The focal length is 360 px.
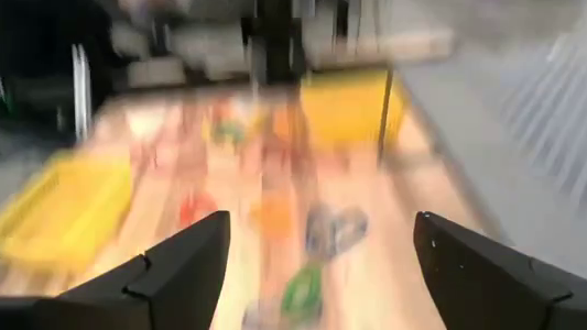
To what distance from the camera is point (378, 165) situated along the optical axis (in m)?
0.520

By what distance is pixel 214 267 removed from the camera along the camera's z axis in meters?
0.090

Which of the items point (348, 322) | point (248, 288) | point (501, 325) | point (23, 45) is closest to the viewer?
point (501, 325)

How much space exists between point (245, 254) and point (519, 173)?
383 millimetres

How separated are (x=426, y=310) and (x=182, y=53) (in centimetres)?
64.5

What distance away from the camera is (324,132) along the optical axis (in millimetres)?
539

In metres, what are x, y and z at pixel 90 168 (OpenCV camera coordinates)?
(-0.272, 0.005, 0.474)

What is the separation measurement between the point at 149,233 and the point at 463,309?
1.397ft

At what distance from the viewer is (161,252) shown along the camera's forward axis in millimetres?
75

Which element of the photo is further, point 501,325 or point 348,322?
point 348,322

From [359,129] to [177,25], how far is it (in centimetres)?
71.0

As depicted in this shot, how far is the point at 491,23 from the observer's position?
320.0 cm

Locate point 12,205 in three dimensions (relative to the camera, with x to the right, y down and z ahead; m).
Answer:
(-0.326, 0.047, 0.407)

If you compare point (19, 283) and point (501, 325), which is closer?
point (501, 325)

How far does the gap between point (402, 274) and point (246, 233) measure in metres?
0.185

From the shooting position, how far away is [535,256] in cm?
38.4

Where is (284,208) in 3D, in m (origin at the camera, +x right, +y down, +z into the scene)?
(-0.012, 0.056, 0.464)

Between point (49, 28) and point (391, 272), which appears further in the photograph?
point (49, 28)

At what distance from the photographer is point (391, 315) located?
1.132 ft

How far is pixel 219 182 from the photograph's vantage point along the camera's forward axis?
513 mm

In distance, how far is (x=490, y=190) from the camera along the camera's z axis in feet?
1.530

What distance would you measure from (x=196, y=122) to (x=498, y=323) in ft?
2.047

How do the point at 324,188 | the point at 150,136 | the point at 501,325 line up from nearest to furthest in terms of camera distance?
the point at 501,325 → the point at 324,188 → the point at 150,136
